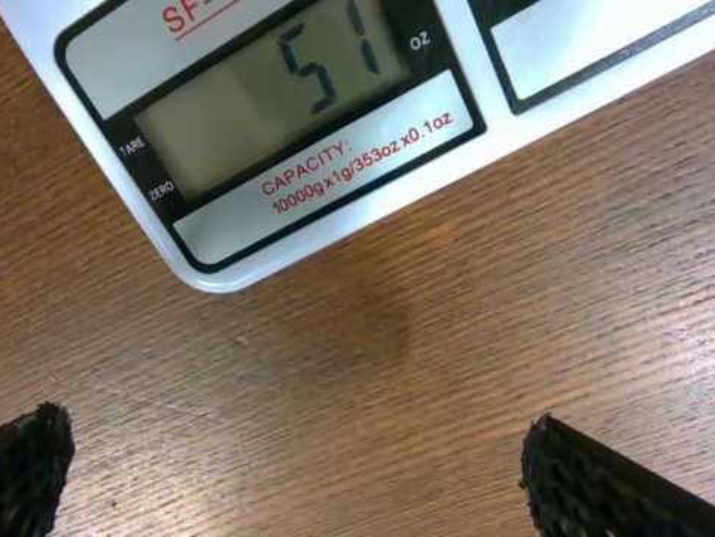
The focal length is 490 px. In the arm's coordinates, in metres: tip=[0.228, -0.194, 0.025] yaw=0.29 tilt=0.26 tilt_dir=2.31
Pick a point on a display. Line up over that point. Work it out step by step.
Display: at (277, 96)
Where the gripper would land: (318, 369)
Error right in the picture ≈ -0.007 m
Error up in the picture ≈ 0.066 m
Picture right, in the arm's axes = (cos(yaw), sin(yaw)) = (cos(0.29), sin(0.29)) = (0.958, 0.286)
Picture up, in the arm's axes = (-sin(yaw), cos(yaw)) = (-0.286, 0.958)
Move = error right * picture right + error up * picture up = -0.007 * (0.958, 0.286) + 0.066 * (-0.286, 0.958) = (-0.026, 0.061) m
New position = tip + move = (0.228, -0.194) + (-0.026, 0.061) = (0.202, -0.133) m
Length of the move = sqrt((-0.026)^2 + 0.061^2) = 0.066 m
Lined up already (within 0.02 m)? 0.066 >= 0.02, so no
